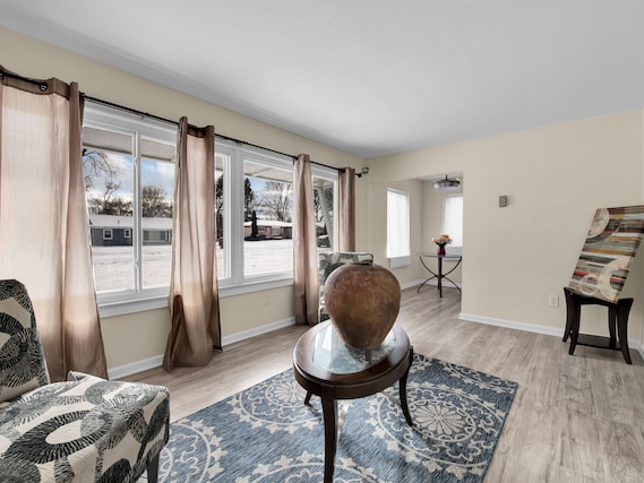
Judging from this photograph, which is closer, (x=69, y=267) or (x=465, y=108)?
(x=69, y=267)

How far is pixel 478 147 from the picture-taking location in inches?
154

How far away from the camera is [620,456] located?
1.56 metres

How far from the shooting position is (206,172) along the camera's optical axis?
2.81 meters

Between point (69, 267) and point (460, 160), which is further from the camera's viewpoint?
point (460, 160)

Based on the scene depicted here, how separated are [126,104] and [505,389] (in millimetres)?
3583

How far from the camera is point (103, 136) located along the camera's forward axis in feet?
7.84

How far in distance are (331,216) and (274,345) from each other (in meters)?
2.16

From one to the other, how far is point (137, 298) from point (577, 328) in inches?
154

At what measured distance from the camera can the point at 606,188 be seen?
10.3ft

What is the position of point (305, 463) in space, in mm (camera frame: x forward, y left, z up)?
(1504, 83, -1090)

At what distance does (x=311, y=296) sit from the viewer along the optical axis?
3862 mm

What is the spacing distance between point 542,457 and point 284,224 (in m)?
3.10

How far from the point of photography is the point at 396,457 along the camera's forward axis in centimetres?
154

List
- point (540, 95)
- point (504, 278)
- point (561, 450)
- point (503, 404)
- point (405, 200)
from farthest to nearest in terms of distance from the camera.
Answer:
point (405, 200) → point (504, 278) → point (540, 95) → point (503, 404) → point (561, 450)

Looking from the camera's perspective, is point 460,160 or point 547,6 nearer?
point 547,6

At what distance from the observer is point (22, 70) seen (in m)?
1.96

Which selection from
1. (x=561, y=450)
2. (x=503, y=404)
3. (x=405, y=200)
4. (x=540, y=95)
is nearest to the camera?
(x=561, y=450)

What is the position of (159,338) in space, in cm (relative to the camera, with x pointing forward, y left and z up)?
(263, 140, -84)

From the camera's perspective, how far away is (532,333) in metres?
3.48

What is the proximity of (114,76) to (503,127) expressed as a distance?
3.87 m

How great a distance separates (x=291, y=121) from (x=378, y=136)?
1172 mm

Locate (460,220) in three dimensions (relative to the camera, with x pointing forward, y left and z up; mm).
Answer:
(6279, -2837, 441)
